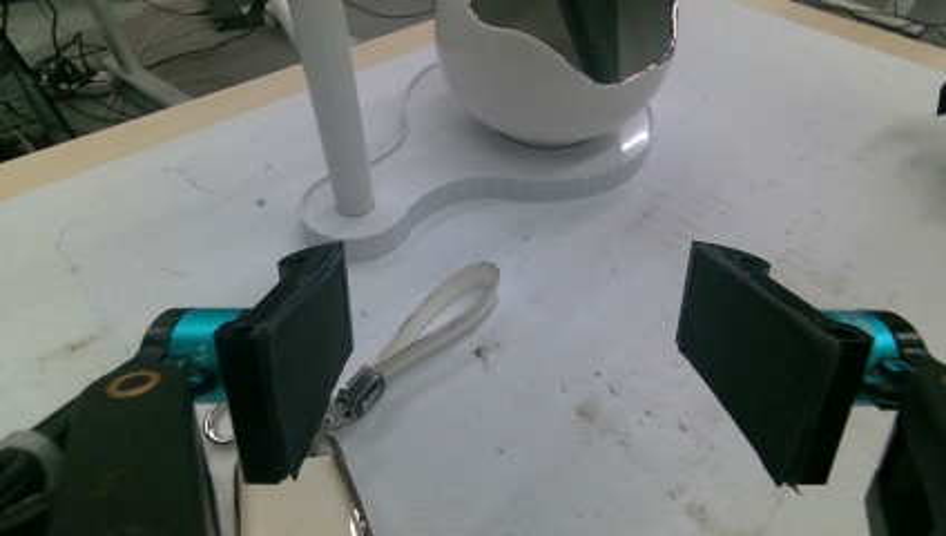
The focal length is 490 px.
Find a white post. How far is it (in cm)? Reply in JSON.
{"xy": [320, 23], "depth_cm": 18.3}
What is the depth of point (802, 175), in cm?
31.0
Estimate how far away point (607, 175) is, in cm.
28.4
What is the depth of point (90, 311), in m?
0.22
